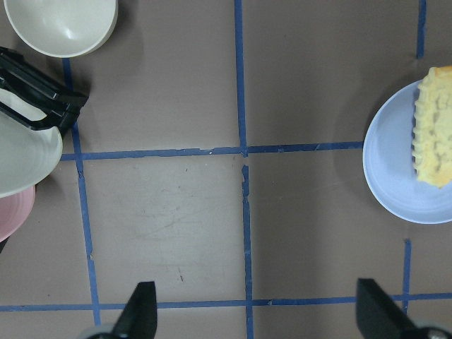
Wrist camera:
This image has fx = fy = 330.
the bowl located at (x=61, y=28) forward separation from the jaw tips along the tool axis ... 30cm
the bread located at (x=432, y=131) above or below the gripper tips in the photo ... above
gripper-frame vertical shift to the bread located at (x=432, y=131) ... up by 8cm
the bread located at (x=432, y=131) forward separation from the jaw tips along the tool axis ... 28cm
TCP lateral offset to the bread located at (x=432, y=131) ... right by 26cm
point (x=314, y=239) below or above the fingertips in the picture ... above
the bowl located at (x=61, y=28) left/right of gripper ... left
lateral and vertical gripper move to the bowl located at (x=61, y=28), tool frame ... left by 24cm / up by 22cm
